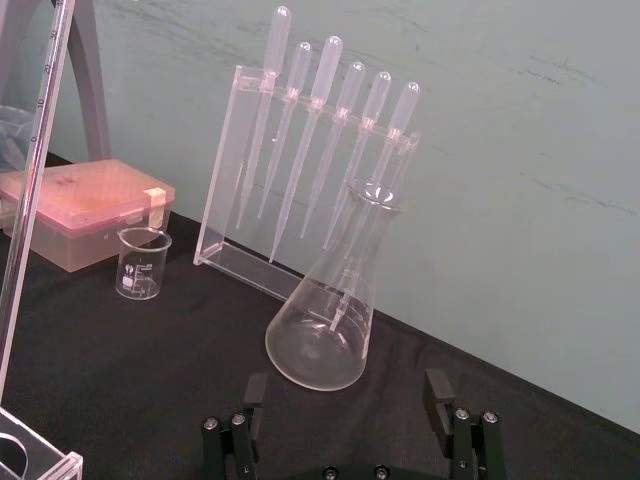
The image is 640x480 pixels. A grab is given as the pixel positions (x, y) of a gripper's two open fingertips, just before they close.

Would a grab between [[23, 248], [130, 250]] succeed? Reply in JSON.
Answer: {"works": false, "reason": "finger_hits_object"}

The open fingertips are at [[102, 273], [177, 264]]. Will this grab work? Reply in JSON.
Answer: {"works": true}

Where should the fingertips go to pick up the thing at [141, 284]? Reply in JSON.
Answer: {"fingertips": [[100, 264], [179, 271]]}

